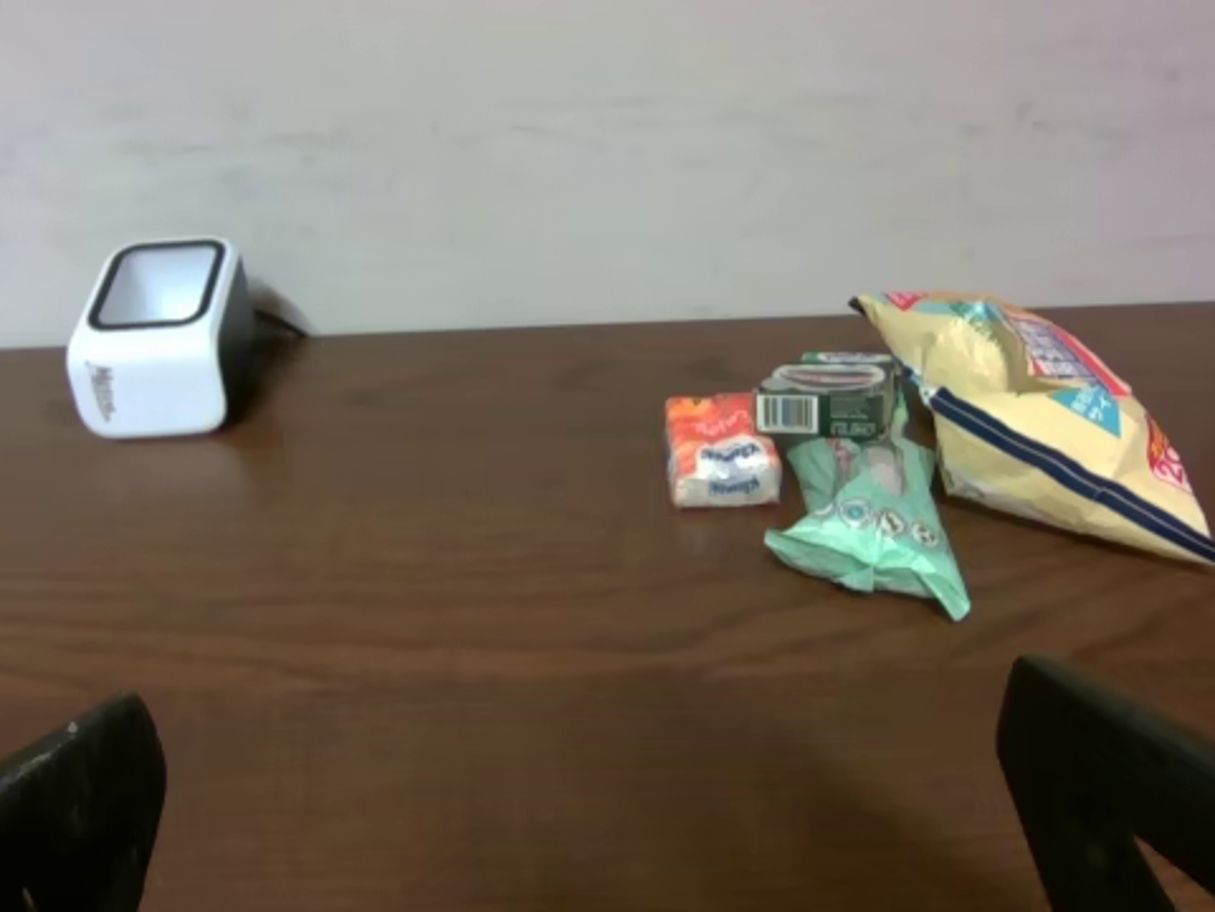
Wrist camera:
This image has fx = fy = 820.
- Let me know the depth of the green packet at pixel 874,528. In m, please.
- roughly 0.341 m
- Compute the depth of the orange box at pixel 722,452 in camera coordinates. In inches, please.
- roughly 16.1 in
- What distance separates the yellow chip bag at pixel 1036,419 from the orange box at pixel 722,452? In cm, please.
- roughly 13.7 cm
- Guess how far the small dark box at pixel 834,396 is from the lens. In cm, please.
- roughly 39.6 cm
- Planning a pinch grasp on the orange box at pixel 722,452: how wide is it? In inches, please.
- roughly 2.0 in
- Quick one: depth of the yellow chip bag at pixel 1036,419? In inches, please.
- roughly 13.8 in
